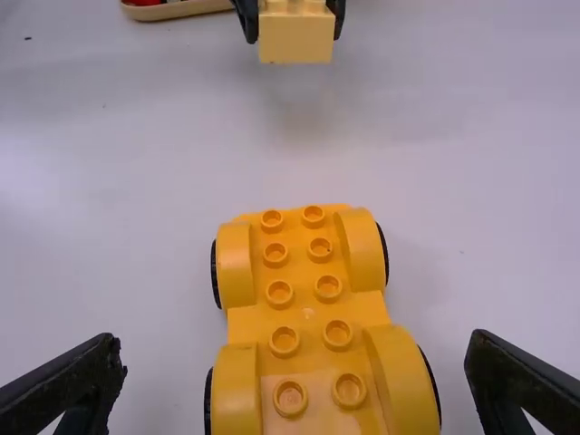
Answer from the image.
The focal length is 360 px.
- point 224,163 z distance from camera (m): 0.20
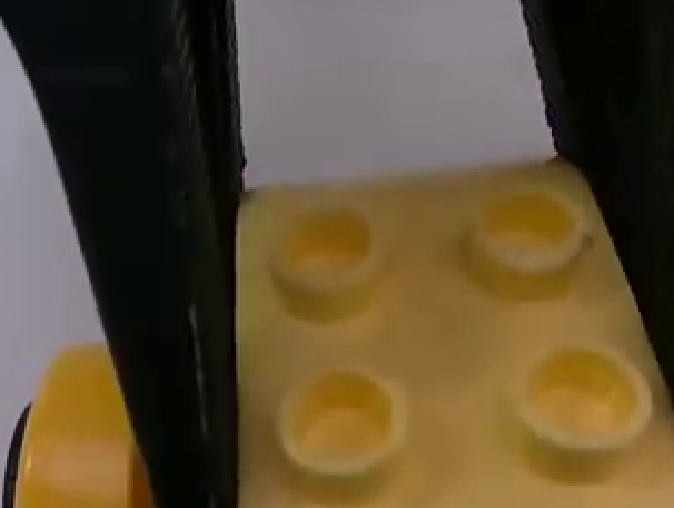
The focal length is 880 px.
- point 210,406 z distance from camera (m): 0.06
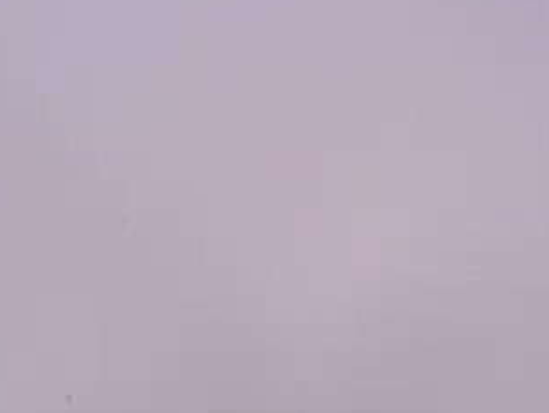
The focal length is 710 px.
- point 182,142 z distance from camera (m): 0.27
